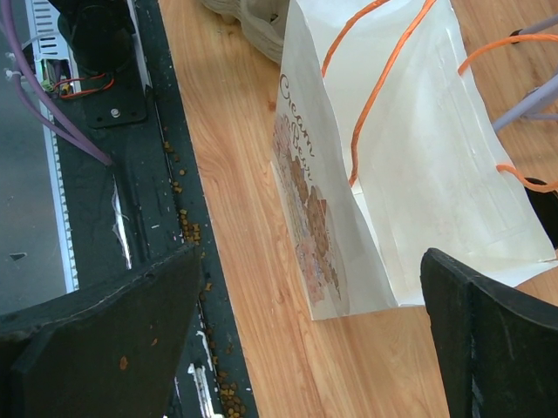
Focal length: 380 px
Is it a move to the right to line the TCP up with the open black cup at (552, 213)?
yes
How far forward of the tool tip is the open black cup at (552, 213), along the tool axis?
around 0.196 m
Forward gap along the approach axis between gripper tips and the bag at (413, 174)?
around 0.175 m
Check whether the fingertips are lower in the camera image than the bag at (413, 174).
yes
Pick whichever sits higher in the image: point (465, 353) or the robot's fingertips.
the robot's fingertips
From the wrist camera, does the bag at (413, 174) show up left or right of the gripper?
right
